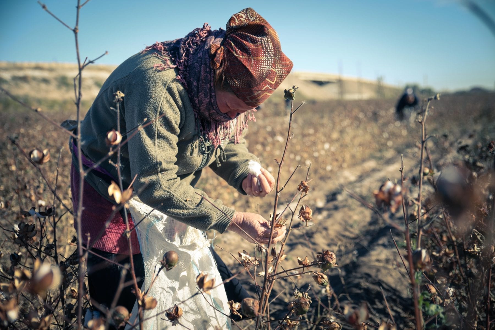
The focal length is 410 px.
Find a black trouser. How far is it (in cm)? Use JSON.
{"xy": [113, 272], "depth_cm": 129.2}
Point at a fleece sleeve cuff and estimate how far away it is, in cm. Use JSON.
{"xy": [239, 178], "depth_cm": 151.9}
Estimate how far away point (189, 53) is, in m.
1.26
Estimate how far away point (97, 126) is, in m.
1.27
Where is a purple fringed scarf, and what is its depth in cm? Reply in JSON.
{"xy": [201, 82], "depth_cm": 122.4}
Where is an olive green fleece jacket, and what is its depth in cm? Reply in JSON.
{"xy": [159, 144], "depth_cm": 116.4}
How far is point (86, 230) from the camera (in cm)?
132.3
